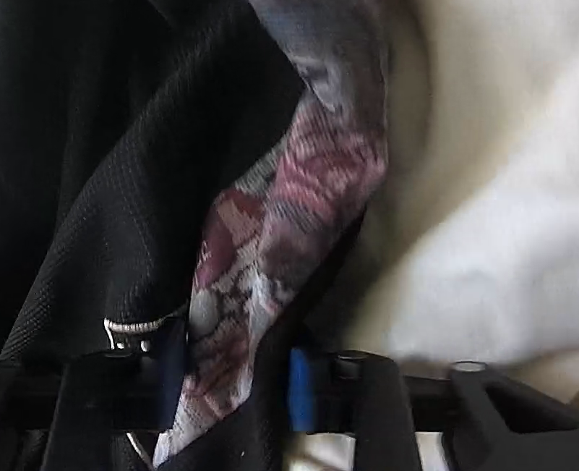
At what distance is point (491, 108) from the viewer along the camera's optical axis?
0.362 ft

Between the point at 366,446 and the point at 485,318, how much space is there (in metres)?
0.053

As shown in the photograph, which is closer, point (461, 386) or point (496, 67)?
point (461, 386)

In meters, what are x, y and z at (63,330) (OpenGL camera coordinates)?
(-0.055, -0.024, -0.125)

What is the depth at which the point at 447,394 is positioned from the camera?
0.090 metres

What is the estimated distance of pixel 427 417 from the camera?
90mm

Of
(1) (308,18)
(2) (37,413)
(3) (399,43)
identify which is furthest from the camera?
(3) (399,43)

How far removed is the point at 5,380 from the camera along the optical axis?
3.10 inches

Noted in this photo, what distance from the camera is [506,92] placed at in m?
0.108

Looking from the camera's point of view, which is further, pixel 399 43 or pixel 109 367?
pixel 399 43

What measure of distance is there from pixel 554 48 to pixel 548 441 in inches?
3.07

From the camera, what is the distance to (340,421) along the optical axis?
94 millimetres

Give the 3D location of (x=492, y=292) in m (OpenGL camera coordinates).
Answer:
(0.043, -0.012, -0.109)

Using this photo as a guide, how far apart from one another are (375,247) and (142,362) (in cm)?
6.2

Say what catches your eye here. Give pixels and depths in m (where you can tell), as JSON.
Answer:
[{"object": "black garment", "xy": [113, 74]}, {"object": "sheet", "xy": [567, 2], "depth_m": 0.096}]

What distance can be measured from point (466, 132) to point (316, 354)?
0.058 metres

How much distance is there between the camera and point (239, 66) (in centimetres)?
10.7

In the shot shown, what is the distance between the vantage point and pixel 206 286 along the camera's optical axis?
4.54 inches
